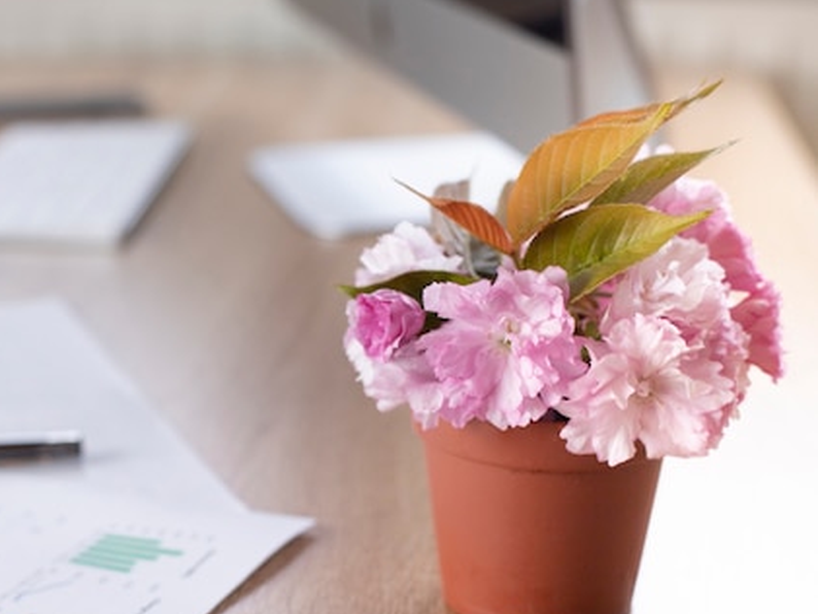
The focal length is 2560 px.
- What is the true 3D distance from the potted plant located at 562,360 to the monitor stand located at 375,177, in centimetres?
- roughly 61.8 cm
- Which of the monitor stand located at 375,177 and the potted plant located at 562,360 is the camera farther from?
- the monitor stand
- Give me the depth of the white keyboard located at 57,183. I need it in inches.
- Approximately 58.4 in.
